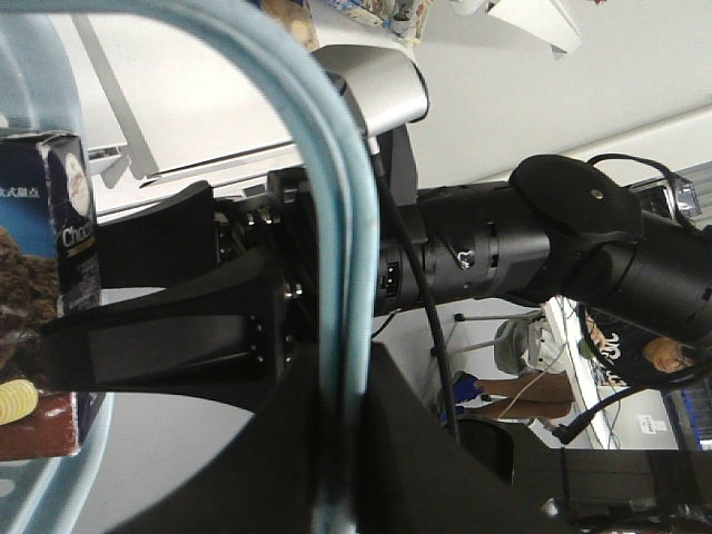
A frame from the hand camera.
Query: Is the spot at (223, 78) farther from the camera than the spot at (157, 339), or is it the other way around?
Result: the spot at (223, 78)
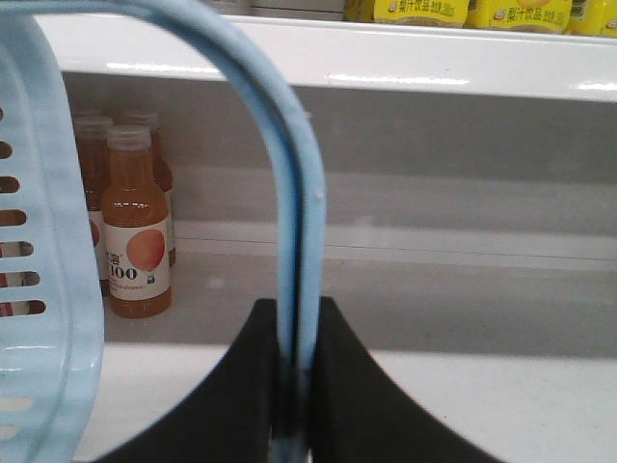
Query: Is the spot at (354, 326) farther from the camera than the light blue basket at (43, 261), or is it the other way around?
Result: the spot at (354, 326)
